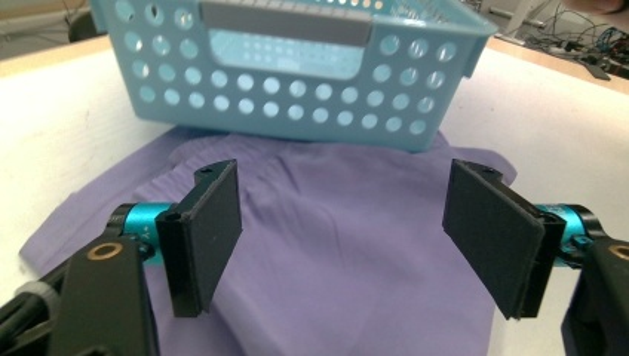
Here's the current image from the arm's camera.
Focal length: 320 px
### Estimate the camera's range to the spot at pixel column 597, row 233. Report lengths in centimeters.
7.4

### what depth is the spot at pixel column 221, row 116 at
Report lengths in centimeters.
20.7

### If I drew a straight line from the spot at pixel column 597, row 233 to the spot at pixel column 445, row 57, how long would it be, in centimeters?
13.0

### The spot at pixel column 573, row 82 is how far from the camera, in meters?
0.393

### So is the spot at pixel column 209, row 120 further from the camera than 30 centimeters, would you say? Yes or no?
no

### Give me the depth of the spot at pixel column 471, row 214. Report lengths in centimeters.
9.4

